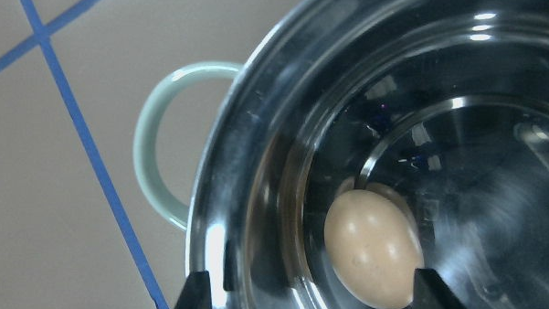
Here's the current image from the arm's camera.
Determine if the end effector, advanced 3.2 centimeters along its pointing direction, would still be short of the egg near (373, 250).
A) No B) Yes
B

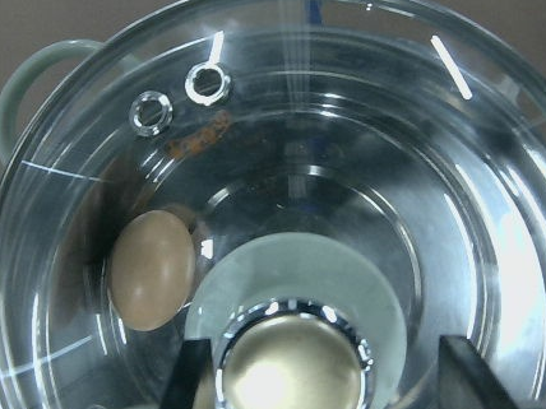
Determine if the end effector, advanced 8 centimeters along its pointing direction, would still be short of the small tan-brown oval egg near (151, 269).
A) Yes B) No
A

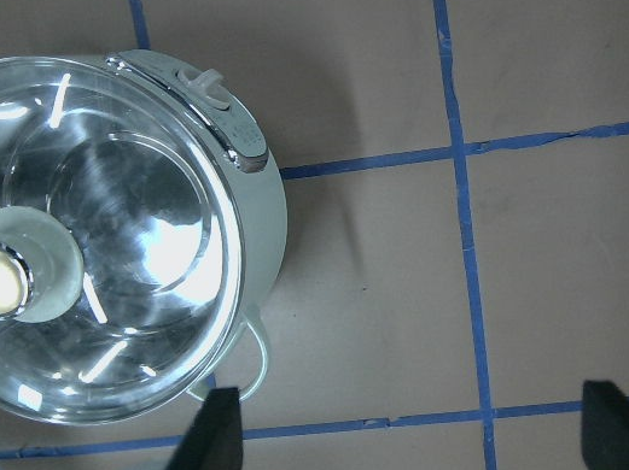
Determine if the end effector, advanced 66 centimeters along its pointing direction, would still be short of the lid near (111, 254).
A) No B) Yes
A

